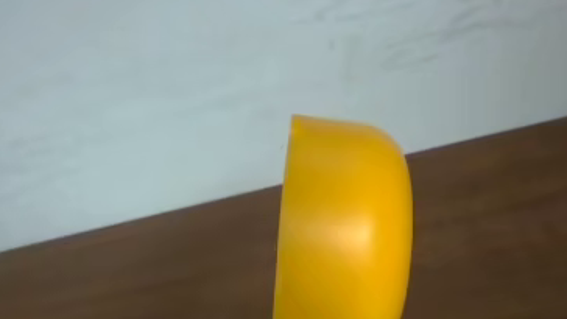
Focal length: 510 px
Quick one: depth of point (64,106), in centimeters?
I'd say 52.0 centimeters.
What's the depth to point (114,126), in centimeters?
That's 53.9 centimeters.
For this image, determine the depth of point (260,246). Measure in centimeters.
I'd estimate 53.3 centimeters.
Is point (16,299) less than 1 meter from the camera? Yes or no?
Yes.
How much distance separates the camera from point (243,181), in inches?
Depth: 23.3 inches.
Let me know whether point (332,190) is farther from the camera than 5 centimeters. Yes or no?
Yes.
